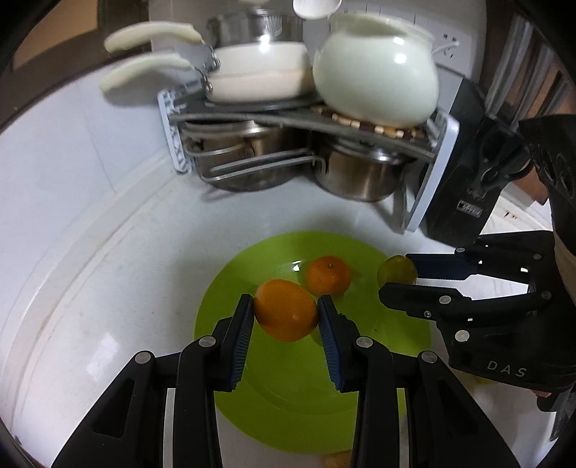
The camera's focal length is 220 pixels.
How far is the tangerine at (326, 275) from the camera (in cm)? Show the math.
Real size ≈ 4.6 cm
Edges: (304, 275), (352, 277)
Size in pixels = √((352 - 304)² + (277 - 275)²) = 48 px
Depth = focal length × real size / size in pixels = 220 × 4.6 / 48 = 21.1 cm
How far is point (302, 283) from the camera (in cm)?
22.5
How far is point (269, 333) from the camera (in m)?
0.110
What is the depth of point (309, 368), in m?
0.169
